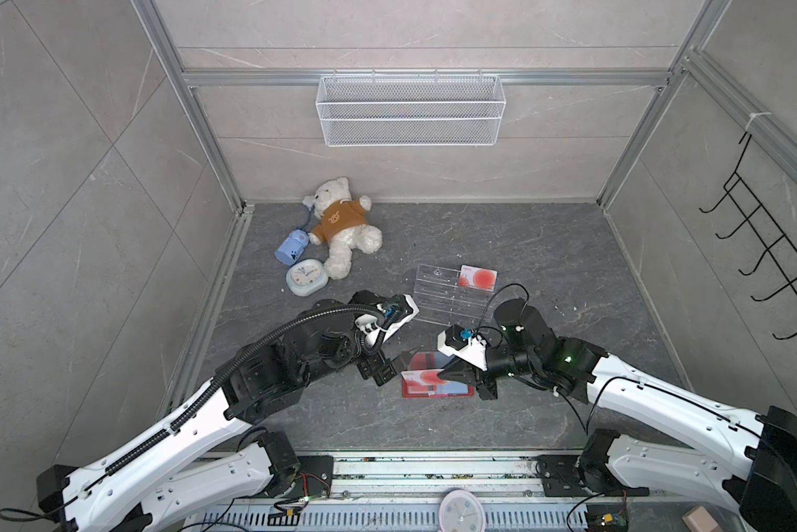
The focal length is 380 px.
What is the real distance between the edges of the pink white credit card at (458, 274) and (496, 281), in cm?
9.1
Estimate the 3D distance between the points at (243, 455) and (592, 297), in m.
0.876
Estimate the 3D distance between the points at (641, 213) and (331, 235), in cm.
88.7
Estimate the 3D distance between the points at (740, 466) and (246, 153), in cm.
119.7
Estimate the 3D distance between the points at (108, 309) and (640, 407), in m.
0.904
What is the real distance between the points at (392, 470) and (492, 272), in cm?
47.6
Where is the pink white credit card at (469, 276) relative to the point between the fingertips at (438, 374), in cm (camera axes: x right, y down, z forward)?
9.6, -16.1, 21.7
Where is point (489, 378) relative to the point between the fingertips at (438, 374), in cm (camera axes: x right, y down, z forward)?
8.1, -1.6, -6.3
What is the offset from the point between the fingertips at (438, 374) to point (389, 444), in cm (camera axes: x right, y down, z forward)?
-9.5, 16.8, 7.1
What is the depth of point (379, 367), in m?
0.559
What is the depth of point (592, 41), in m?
0.891
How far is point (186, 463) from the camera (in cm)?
44.1
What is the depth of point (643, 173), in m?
1.093
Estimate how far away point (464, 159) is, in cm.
114.6
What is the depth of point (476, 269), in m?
0.932
